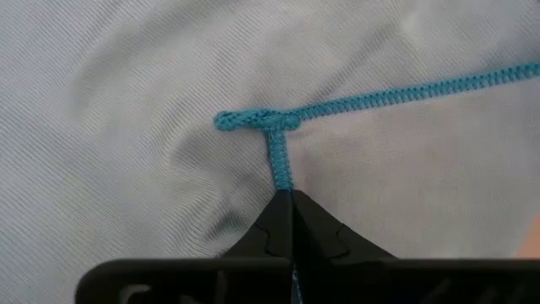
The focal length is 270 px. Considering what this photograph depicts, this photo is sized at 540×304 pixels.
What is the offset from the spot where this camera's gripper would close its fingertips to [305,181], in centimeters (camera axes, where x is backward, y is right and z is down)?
(-0.3, 0.5, -0.7)

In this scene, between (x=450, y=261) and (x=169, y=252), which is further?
(x=169, y=252)

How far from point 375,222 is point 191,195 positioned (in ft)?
0.254

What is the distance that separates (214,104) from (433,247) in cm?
11.0

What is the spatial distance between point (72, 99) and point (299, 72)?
3.56 inches

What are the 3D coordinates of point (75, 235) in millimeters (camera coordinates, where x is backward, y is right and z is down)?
(-114, -81, 35)

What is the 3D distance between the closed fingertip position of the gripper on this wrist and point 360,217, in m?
0.031

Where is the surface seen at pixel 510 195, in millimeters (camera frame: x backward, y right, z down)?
(-114, 103, 18)

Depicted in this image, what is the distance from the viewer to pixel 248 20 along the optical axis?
0.345 feet

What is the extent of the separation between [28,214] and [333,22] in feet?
0.483

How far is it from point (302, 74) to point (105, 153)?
0.279 ft

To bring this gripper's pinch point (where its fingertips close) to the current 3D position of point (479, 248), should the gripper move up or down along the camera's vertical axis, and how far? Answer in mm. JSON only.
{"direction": "down", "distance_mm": 23}

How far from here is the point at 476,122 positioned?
0.362ft

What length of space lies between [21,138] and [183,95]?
0.225ft

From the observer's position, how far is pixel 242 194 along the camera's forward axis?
0.374 ft

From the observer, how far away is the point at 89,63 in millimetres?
105

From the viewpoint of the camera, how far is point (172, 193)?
0.365 feet

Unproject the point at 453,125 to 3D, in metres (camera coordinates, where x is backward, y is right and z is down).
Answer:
(-0.110, 0.076, -0.011)

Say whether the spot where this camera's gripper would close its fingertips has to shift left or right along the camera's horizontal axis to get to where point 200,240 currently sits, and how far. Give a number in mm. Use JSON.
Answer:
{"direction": "left", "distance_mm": 38}

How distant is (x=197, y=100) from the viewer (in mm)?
107

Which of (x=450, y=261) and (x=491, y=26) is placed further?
(x=491, y=26)

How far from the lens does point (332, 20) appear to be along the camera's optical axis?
0.346ft

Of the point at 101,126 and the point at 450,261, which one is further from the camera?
the point at 101,126

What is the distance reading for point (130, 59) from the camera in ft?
0.350

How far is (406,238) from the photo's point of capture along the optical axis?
116mm
